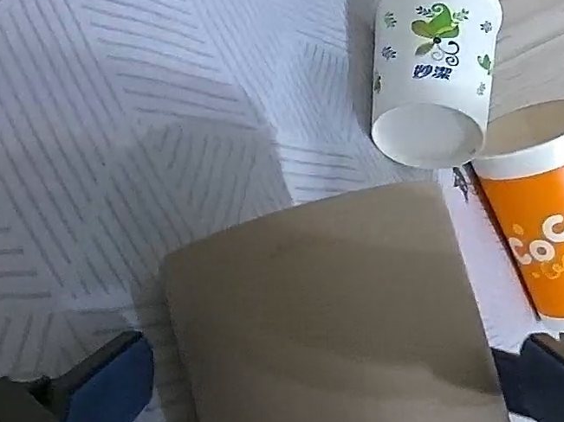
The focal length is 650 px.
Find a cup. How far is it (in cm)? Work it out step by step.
Position in the image: (435, 17)
Endpoints: (375, 62), (491, 71)
Apparent span = √((491 − 375)² + (71 − 62)²) = 116 px
Real span ≈ 5.5 cm
Depth = focal length × real span / apparent span = 650 × 5.5 / 116 = 30.8 cm
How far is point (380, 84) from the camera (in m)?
0.295
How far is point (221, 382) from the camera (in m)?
0.142
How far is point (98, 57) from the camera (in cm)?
18.1
